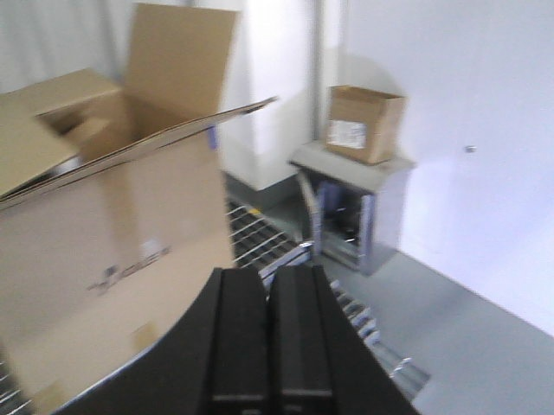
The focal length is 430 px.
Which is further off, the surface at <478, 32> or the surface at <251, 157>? The surface at <251, 157> lies farther out.
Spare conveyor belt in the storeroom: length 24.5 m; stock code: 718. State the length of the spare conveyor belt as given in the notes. 24.5 m
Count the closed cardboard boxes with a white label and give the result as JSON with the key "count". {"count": 1}
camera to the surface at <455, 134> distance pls Close to 1250 millimetres.
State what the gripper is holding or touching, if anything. Nothing visible
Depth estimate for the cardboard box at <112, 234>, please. About 859 millimetres.
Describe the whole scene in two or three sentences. A large open brown carton with raised flaps stands on the left, on a metal conveyor or rack. Further back, a small closed brown carton with a white label sits on a grey metal surface beside a plain white wall. Dark gripper parts are visible at the bottom of the view, and the floor is grey.
